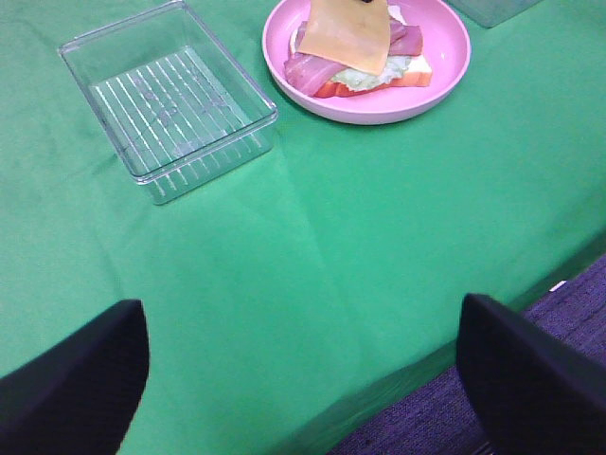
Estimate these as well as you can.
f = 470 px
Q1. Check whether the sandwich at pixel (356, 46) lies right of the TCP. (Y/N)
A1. Y

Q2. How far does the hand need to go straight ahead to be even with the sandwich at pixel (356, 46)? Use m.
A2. 0.385m

